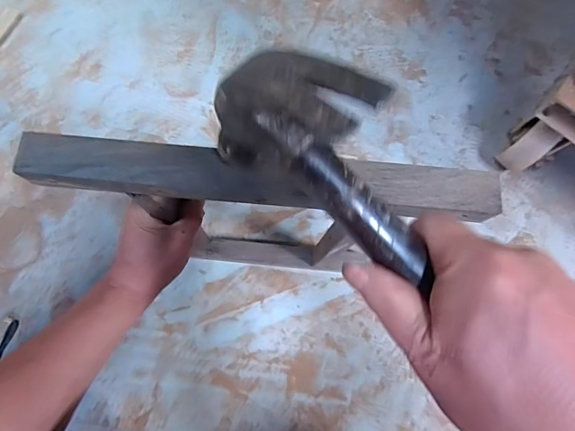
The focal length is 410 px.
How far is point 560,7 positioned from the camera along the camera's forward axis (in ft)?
2.808

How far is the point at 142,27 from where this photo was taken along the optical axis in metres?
0.717

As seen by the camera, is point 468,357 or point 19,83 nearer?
point 468,357

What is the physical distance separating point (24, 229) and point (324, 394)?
529mm

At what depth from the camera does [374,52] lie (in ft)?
2.524

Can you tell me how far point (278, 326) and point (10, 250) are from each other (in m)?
0.434

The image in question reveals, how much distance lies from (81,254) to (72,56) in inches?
14.62

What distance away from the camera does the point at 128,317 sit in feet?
1.181

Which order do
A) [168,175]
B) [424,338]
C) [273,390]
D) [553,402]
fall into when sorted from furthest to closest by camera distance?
[273,390] → [168,175] → [424,338] → [553,402]

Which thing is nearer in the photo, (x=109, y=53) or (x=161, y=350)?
(x=161, y=350)

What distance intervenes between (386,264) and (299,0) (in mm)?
724

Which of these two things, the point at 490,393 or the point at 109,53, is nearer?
the point at 490,393

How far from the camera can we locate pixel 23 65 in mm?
712

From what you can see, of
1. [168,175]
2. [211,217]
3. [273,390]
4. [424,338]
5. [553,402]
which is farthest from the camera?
[211,217]

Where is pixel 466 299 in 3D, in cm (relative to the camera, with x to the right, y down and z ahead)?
(7.1, 3.3, 16.4)

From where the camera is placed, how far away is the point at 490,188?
0.281 m

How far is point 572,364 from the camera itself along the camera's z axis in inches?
5.75

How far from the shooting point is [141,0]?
0.727 metres

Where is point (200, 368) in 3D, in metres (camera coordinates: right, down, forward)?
(-0.129, 0.226, 0.601)

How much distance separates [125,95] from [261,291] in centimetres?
41.7

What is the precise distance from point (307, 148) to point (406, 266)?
0.072 meters

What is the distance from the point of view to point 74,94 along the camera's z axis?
0.703m

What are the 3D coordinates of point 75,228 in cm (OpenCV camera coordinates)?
(-34.0, 2.1, 63.9)
